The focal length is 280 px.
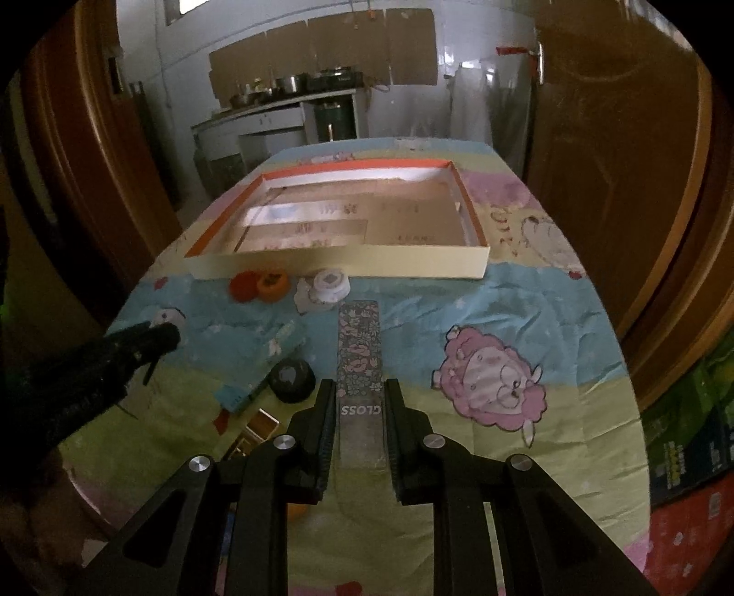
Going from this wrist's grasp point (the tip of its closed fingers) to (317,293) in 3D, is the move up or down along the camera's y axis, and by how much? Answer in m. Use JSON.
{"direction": "up", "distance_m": 0.053}

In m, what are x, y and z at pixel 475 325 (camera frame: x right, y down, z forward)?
(0.084, 0.009, 0.198)

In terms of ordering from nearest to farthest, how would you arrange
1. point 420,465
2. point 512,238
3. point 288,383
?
1. point 420,465
2. point 288,383
3. point 512,238

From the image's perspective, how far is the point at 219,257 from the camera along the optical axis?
0.249 meters

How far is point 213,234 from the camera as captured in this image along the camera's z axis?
0.988ft

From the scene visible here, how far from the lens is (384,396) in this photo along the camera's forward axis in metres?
0.110

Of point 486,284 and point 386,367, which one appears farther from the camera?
point 486,284

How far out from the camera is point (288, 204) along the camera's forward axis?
351mm

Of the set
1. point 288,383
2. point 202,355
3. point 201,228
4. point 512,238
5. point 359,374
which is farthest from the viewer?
point 201,228

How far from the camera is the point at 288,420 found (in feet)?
0.542

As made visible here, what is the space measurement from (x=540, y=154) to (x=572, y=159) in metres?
0.300

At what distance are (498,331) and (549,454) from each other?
0.097 meters

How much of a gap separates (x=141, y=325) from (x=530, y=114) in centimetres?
137.9

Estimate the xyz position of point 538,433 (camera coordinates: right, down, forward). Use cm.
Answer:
(10.9, 7.4, 13.8)

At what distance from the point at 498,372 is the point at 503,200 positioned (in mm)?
272

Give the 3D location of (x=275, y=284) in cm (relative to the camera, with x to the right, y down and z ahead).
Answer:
(-7.5, -2.6, 23.8)

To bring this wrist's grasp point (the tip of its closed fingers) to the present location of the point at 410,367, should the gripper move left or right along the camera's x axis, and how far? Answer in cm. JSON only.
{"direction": "right", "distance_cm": 3.1}

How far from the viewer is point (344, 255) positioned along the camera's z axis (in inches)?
9.15

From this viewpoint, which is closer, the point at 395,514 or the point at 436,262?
the point at 395,514

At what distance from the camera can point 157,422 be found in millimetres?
166

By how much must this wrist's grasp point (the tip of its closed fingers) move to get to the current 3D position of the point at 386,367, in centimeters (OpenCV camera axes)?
(1.5, -0.1, 5.5)

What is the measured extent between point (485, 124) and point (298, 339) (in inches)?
58.70

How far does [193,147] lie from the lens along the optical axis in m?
1.982

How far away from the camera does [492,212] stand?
0.308 m

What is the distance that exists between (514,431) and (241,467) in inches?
5.88

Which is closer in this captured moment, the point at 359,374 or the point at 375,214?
the point at 359,374

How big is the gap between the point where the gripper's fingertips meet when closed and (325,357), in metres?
0.071
